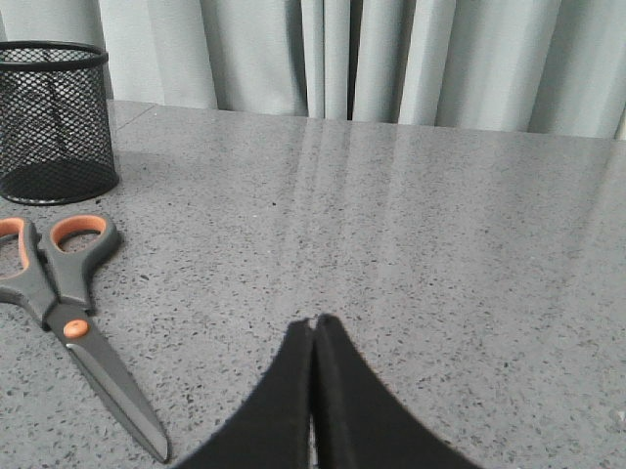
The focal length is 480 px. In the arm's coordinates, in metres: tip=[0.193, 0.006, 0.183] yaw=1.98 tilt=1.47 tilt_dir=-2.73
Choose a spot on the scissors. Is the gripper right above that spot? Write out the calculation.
Scissors: pixel (74, 326)
Spot straight below the gripper: below the picture
Gap right in the picture ≈ -0.108 m
Gap up in the picture ≈ 0.084 m
Picture right, in the arm's axes = (cos(yaw), sin(yaw)) = (cos(1.98), sin(1.98)) = (-0.398, 0.917)
Picture up, in the arm's axes = (-sin(yaw), cos(yaw)) = (-0.917, -0.398)
Move = gap right × picture right + gap up × picture up = -0.108 × (-0.398, 0.917) + 0.084 × (-0.917, -0.398) = (-0.034, -0.132) m
Goal = tip + move = (0.193, 0.006) + (-0.034, -0.132) = (0.159, -0.126) m
Length of the move = √((-0.034)² + (-0.132)²) = 0.136 m
Lined up (within 0.02 m)? 0.136 ≥ 0.02, so no
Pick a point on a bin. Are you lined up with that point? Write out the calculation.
Bin: pixel (54, 122)
Spot straight below the gripper: below the picture
Gap right in the picture ≈ -0.171 m
Gap up in the picture ≈ 0.228 m
Picture right, in the arm's axes = (cos(yaw), sin(yaw)) = (cos(1.98), sin(1.98)) = (-0.398, 0.917)
Picture up, in the arm's axes = (-sin(yaw), cos(yaw)) = (-0.917, -0.398)
Move = gap right × picture right + gap up × picture up = -0.171 × (-0.398, 0.917) + 0.228 × (-0.917, -0.398) = (-0.141, -0.248) m
Goal = tip + move = (0.193, 0.006) + (-0.141, -0.248) = (0.052, -0.242) m
Length of the move = √((-0.141)² + (-0.248)²) = 0.285 m
Lined up (within 0.02 m)? 0.285 ≥ 0.02, so no
